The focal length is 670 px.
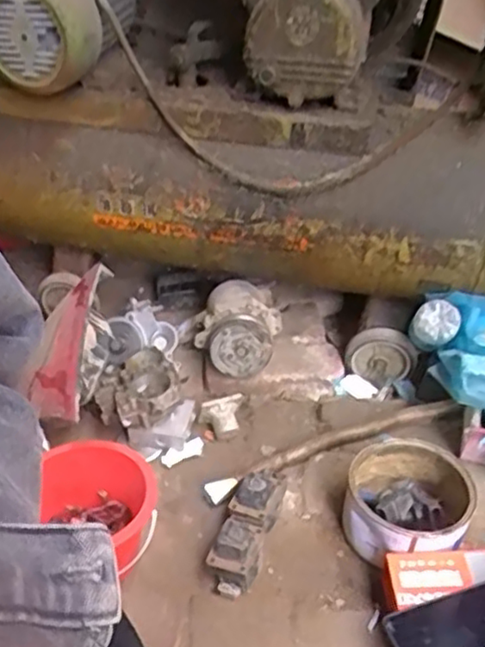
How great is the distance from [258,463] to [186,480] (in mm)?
108

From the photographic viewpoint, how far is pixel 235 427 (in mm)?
1004

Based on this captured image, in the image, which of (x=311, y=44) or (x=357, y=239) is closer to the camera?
(x=311, y=44)

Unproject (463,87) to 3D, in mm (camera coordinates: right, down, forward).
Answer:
(323, -345, 1062)

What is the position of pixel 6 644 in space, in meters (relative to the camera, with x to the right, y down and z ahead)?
(-0.080, 0.109, 0.213)

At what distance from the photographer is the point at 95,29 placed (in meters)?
0.942

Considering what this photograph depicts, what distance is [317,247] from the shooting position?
101.9 centimetres

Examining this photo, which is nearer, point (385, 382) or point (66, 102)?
point (66, 102)

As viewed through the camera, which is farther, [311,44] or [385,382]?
[385,382]

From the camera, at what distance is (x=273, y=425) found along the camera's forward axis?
1037 mm

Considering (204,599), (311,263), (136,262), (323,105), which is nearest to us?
(204,599)

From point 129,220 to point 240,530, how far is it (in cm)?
50.9

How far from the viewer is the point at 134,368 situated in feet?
3.329

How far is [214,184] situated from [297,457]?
16.29 inches

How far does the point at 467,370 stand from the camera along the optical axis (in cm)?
94.8

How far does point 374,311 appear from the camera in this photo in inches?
44.55

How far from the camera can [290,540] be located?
0.879 meters

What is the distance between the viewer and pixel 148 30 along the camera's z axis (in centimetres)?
114.2

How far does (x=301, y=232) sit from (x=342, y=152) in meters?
0.119

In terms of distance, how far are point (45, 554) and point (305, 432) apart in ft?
2.574

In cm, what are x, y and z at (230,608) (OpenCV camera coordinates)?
(-1.4, 34.8, 79.5)

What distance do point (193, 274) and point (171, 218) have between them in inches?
8.32

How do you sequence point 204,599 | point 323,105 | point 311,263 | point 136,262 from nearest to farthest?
1. point 204,599
2. point 323,105
3. point 311,263
4. point 136,262
